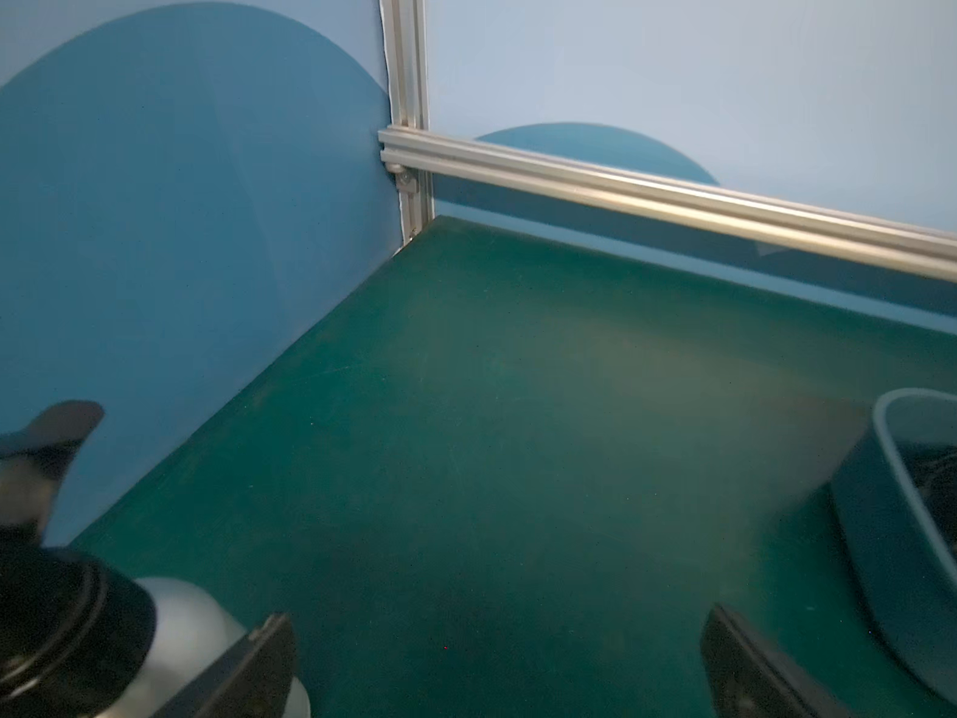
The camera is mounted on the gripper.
Question: lateral/vertical alignment correction for the blue-grey storage box at column 945, row 633
In centimetres, please.
Answer: right by 18.9 and down by 8.2

Question: How far should I advance the hand so its fingertips are level with the blue-grey storage box at column 945, row 633, in centimetres? Number only.
Answer: 4.4

